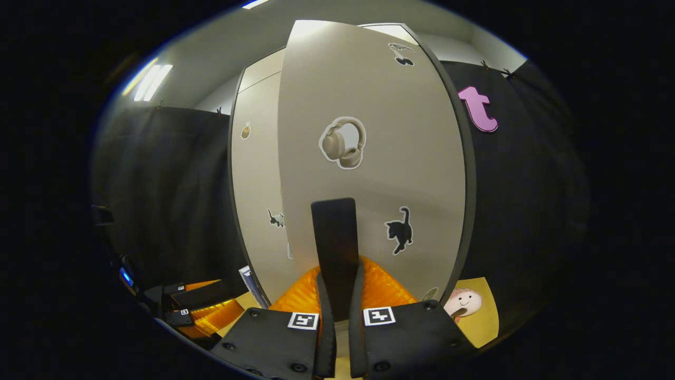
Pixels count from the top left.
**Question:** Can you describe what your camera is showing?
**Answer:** A black and orange gripper is in front of a pale panel decorated with stickers, with dark curtains on both sides and a pink letter on the right.

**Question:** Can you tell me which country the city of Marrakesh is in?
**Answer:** Marrakesh is in Morocco.

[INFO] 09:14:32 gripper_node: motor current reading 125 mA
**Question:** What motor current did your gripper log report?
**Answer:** 125 mA

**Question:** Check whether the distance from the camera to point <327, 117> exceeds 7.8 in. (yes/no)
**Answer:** no

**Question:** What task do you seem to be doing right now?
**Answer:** Reaching toward a panel with stickers

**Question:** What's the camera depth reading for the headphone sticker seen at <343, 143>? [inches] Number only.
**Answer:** 5.6

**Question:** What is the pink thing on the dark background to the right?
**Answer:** A letter t

